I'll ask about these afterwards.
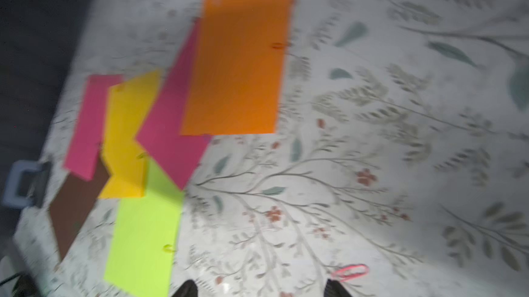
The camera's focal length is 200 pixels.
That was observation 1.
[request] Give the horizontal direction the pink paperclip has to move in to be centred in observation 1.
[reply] left
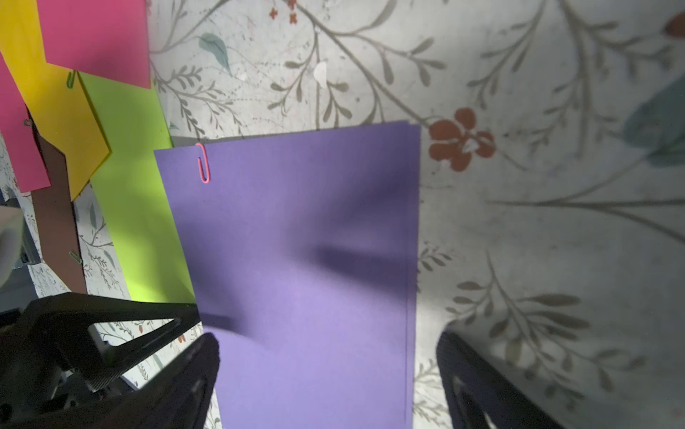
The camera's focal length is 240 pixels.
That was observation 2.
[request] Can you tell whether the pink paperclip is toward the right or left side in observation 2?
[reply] left
